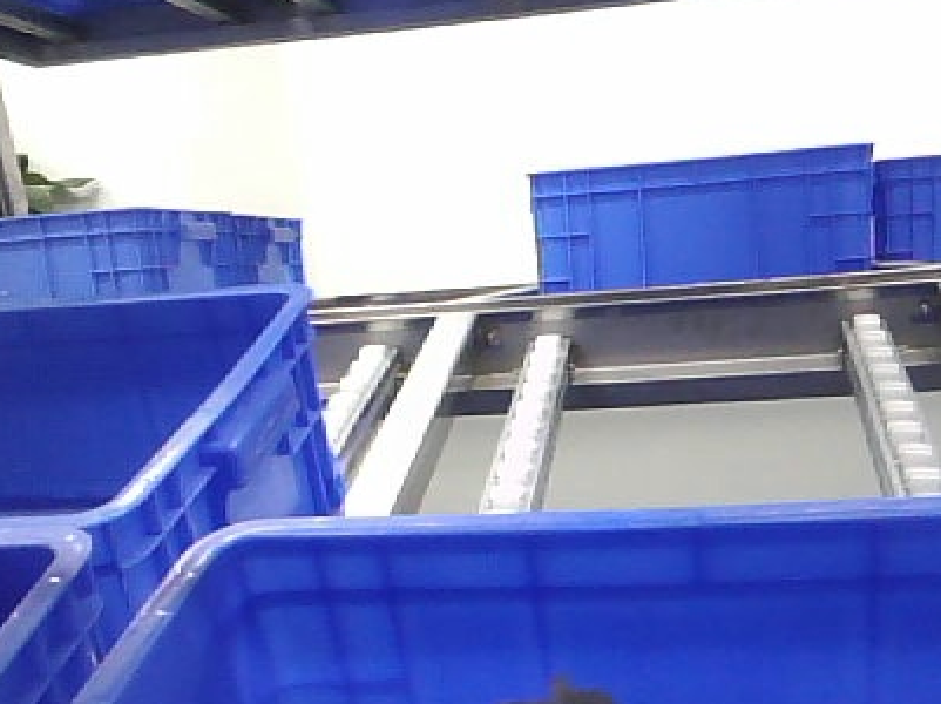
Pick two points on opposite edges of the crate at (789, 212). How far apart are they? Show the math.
Real size ≈ 37.8 cm
Opposite edges: (537, 235), (869, 206)
Size in the image = √((869 − 537)² + (235 − 206)²) = 333 px
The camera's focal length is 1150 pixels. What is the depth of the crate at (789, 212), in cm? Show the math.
Distance = focal length × real size / size in the image = 1150 × 37.8 / 333 = 130.5 cm
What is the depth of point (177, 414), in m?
0.806
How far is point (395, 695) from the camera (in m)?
0.510
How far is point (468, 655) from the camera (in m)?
0.494
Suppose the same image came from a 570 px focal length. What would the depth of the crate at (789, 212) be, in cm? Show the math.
Distance = focal length × real size / size in the image = 570 × 37.8 / 333 = 64.7 cm
